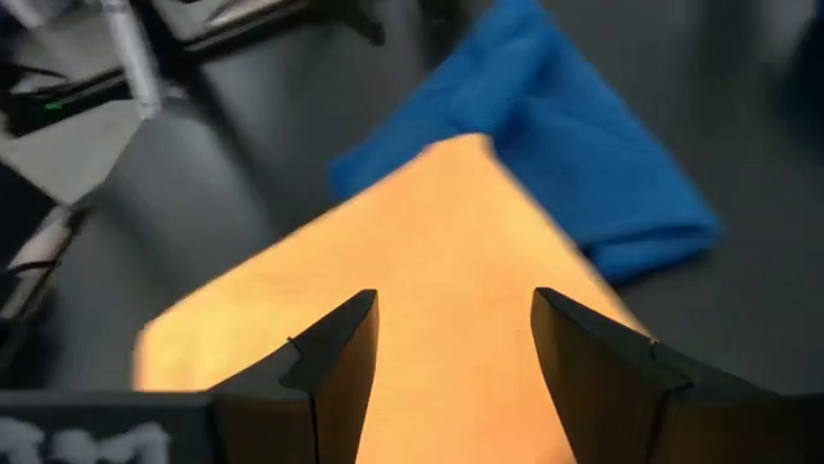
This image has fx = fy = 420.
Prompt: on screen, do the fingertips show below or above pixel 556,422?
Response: Above

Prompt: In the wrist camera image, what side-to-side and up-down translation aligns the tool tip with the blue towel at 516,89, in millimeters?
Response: Right: 53 mm and up: 49 mm

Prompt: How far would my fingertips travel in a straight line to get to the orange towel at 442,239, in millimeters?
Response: 89 mm

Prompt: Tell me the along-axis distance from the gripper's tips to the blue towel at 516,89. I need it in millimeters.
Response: 176 mm

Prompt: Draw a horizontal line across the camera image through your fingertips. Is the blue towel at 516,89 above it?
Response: Yes

